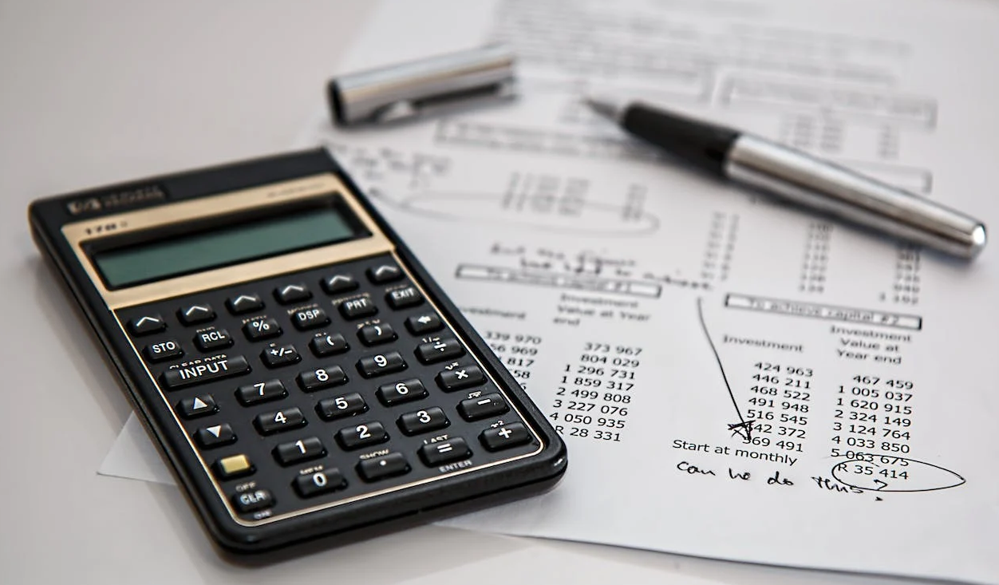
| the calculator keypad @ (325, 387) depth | 39.7cm |
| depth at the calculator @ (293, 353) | 40.5cm |
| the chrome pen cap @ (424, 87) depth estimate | 52.4cm |
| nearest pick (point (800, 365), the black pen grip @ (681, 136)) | Point (800, 365) |
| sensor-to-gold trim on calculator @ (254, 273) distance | 42.8cm |
